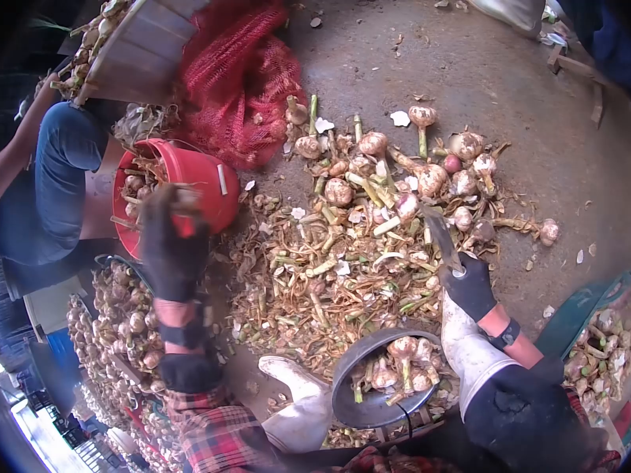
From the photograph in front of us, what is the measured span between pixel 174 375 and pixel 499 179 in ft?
2.17

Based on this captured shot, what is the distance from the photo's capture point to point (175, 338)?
0.24 m

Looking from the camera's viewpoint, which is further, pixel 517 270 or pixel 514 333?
pixel 517 270

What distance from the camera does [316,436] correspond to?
403mm

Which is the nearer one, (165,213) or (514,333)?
(165,213)

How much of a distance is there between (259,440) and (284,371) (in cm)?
33.8

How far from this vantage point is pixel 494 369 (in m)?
0.21

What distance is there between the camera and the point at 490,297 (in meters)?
0.29

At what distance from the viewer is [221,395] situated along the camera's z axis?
0.872ft

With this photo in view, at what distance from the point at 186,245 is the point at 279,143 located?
362 mm

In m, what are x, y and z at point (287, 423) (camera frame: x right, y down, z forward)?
(-0.062, 0.391, 0.397)

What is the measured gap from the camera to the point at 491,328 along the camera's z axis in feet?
0.90

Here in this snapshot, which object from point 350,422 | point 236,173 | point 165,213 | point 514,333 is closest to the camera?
point 165,213

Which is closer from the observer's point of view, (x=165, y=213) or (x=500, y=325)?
(x=165, y=213)

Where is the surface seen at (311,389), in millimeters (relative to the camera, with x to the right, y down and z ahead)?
(-13, 376, 514)

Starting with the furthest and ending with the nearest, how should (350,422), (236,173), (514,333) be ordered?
(236,173)
(350,422)
(514,333)

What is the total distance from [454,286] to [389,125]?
0.34 m

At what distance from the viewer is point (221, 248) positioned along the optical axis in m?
0.62

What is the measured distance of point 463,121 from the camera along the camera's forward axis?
0.40 m

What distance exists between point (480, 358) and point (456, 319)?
0.15 metres

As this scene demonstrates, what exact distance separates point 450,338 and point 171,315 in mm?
463

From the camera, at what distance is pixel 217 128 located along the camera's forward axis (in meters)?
0.46

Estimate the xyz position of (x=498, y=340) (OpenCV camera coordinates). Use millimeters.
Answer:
(273, 154, 261)
